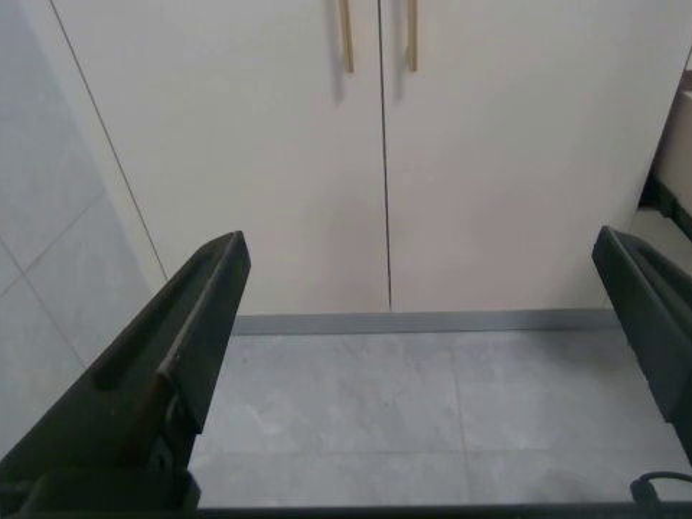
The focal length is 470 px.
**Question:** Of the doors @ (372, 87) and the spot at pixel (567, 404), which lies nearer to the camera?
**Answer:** The doors @ (372, 87).

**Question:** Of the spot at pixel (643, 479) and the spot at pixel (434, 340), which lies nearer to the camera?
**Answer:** The spot at pixel (643, 479).

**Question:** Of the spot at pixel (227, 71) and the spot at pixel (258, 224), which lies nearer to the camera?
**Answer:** The spot at pixel (227, 71).

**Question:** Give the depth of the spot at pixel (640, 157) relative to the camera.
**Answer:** 67cm.

